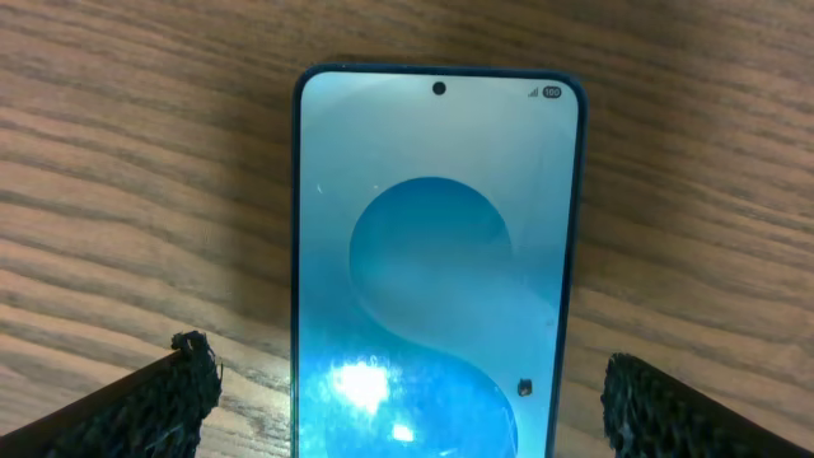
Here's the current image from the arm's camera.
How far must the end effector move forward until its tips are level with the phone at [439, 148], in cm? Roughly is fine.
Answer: 3 centimeters
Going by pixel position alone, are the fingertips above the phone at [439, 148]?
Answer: no
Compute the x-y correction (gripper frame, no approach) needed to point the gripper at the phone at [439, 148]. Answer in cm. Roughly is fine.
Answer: right 1 centimeter and up 4 centimeters
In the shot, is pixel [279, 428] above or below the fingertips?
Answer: below
